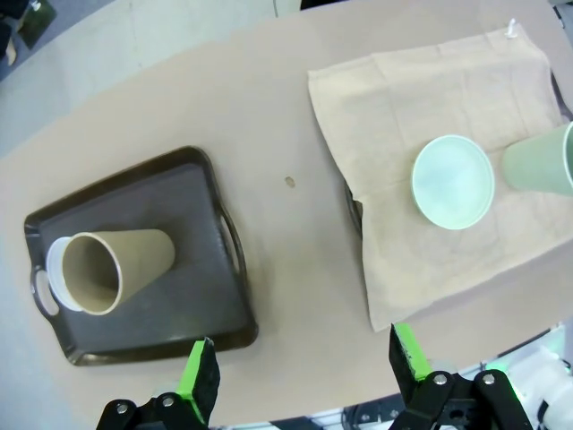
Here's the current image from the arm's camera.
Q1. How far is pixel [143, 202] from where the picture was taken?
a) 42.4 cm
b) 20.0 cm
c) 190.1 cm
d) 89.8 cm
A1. a) 42.4 cm

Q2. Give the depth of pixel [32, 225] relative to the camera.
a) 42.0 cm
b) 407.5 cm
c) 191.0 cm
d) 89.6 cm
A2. a) 42.0 cm

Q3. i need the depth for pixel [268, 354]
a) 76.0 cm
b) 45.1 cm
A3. b) 45.1 cm

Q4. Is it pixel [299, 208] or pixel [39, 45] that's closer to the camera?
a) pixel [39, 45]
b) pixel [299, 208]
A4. b) pixel [299, 208]

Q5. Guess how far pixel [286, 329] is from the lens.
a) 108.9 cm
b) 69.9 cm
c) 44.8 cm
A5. c) 44.8 cm

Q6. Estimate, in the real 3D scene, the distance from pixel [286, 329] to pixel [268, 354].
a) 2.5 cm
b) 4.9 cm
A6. b) 4.9 cm

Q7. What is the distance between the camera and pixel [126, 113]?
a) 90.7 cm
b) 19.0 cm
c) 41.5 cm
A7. c) 41.5 cm

